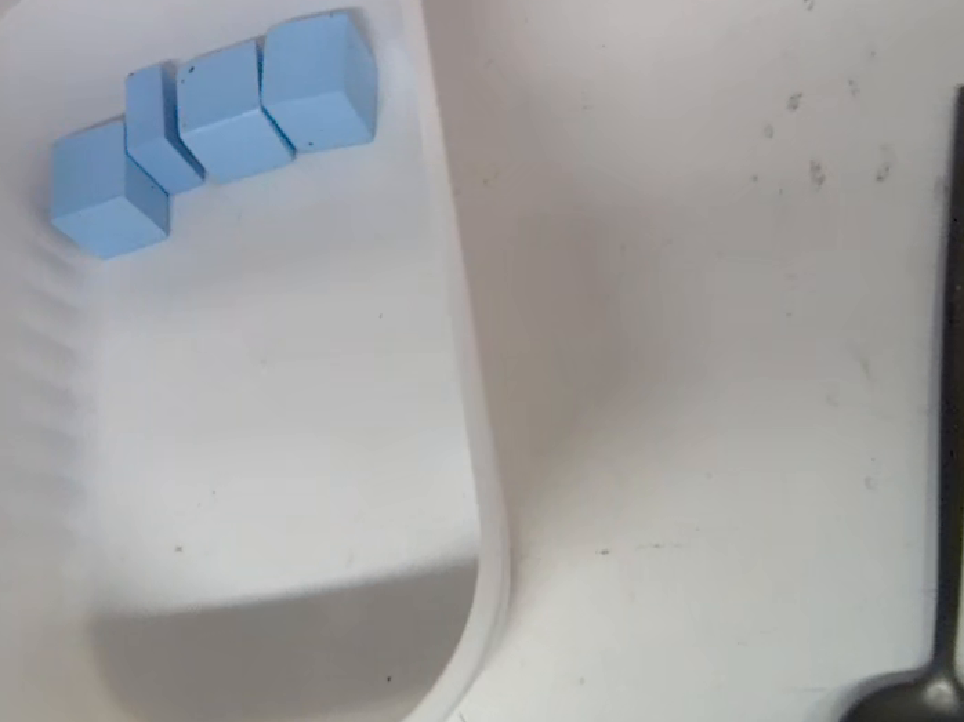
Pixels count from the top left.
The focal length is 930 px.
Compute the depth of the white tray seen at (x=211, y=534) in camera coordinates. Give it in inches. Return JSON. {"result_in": 11.7}
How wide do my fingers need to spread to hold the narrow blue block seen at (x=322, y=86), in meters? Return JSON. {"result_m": 0.038}
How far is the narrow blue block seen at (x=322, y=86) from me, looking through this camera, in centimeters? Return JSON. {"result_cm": 30.1}
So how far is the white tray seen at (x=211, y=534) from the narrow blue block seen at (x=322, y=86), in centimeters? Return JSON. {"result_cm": 13.9}
